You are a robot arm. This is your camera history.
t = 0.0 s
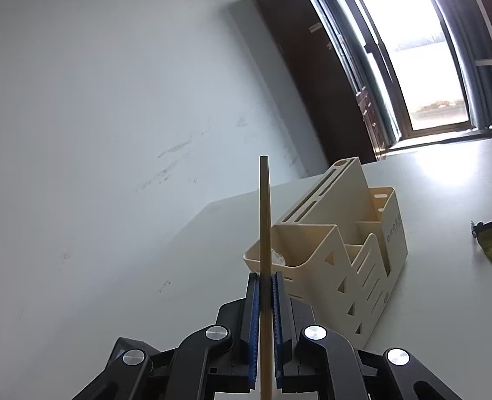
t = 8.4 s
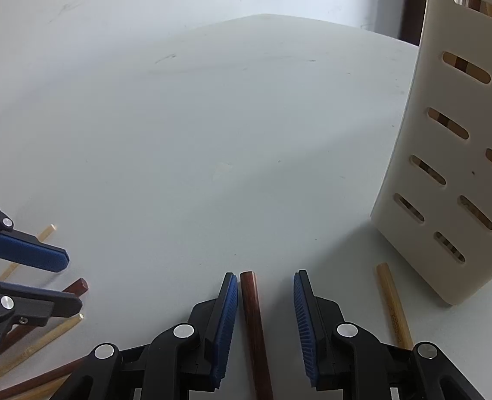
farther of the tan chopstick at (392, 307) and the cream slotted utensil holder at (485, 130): The tan chopstick
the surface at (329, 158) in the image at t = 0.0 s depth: 229.6 cm
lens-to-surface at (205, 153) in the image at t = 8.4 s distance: 20.3 cm
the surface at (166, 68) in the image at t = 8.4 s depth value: 36.7 cm
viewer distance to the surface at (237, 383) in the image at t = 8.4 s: 9.6 cm
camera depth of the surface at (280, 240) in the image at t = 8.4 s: 14.5 cm
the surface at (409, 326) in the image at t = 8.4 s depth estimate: 10.3 cm
